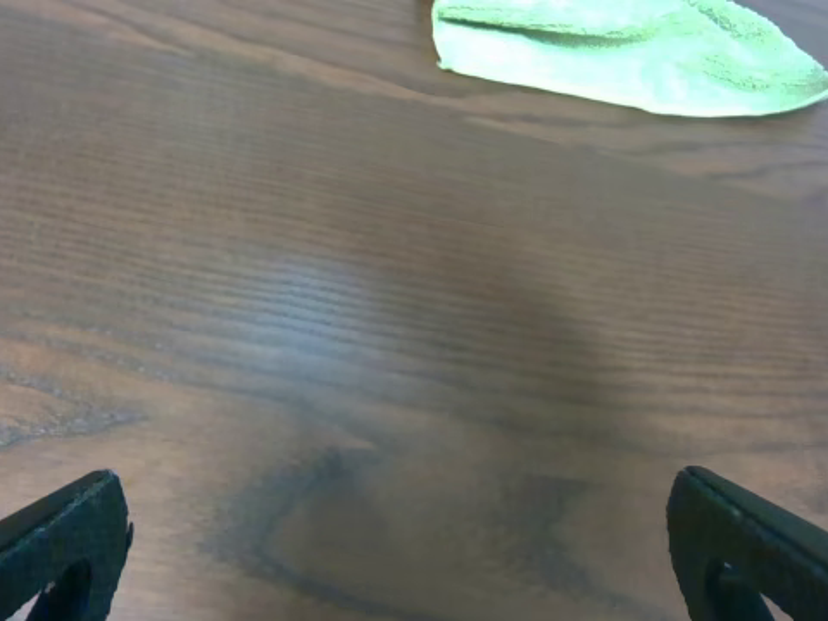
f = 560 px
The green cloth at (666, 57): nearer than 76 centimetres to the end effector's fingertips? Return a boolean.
True
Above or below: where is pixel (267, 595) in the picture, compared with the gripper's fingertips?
Below
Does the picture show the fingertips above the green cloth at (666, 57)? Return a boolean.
False
